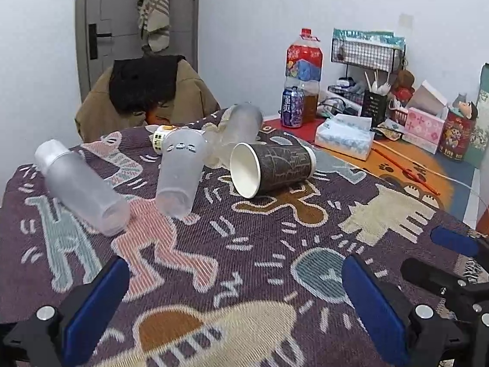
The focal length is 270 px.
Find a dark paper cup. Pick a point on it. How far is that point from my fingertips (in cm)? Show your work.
Where the fingertips would meet: at (233, 252), depth ≈ 13.1 cm
Dark paper cup: at (259, 169), depth ≈ 39.1 cm
Ahead = object depth - fingertip depth = 39.1 - 13.1 = 26.0 cm
Right of the fingertips ≈ 3.7 cm
Down from the fingertips ≈ -5.4 cm
Total distance = √(ahead² + right² + down²) = √(26.0² + 3.7² + (-5.4)²) = 26.8 cm
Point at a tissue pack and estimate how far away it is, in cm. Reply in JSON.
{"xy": [348, 135], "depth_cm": 59.9}
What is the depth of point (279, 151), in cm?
42.8
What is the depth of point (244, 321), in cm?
24.6
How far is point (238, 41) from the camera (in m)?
1.51
